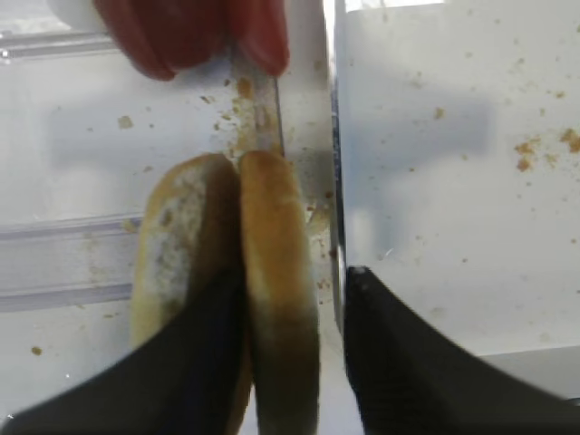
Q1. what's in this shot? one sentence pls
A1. Two bread-like pieces sit near a pair of dark, blurry gripper fingers, over a crumb-strewn white surface with clear strips and some red items at the top.

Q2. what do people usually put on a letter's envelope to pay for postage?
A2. A stamp

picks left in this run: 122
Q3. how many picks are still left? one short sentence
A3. There are 122 picks left.

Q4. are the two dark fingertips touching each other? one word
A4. No

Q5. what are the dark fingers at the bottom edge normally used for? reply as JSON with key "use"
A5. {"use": "grasping and holding objects"}

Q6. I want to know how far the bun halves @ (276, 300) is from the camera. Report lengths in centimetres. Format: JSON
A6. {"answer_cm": 9.9}

